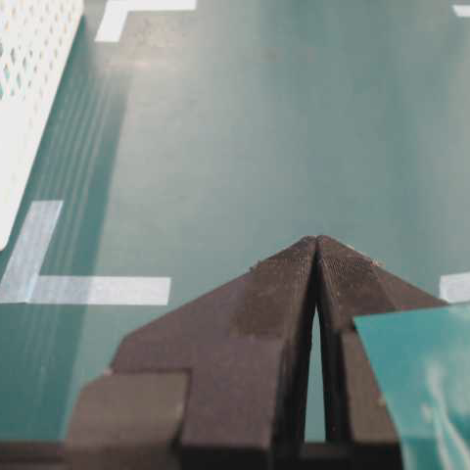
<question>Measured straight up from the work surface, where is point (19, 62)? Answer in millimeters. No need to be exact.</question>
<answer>approx. 58 mm</answer>
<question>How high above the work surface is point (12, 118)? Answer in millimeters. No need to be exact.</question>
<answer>approx. 41 mm</answer>
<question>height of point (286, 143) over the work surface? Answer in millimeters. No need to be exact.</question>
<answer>approx. 0 mm</answer>
